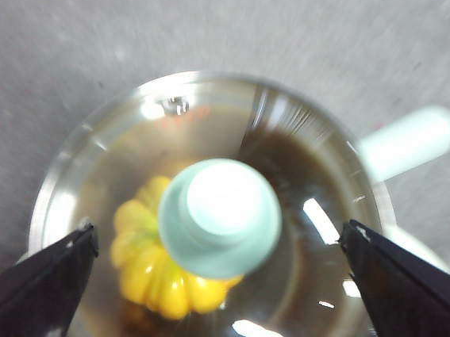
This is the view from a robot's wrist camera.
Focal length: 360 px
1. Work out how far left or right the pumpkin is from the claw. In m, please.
Left 0.039 m.
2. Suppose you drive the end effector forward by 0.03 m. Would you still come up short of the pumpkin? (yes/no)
Yes.
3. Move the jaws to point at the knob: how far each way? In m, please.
Left 0.002 m, up 0.004 m.
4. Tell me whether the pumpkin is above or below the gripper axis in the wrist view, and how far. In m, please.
Down 0.058 m.
